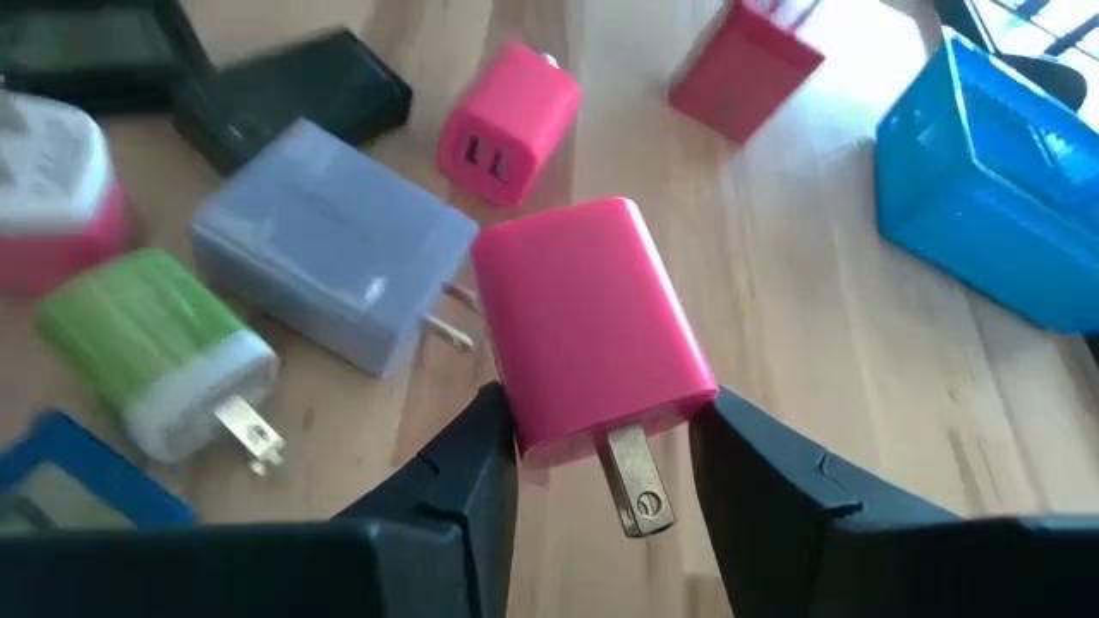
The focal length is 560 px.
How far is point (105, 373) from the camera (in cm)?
10.7
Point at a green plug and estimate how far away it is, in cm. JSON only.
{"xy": [155, 344], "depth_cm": 11.0}
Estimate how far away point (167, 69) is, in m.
0.16
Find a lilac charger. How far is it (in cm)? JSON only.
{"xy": [327, 241], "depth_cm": 13.8}
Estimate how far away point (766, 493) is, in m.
0.07
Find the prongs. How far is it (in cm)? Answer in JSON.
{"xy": [627, 484], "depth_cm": 8.5}
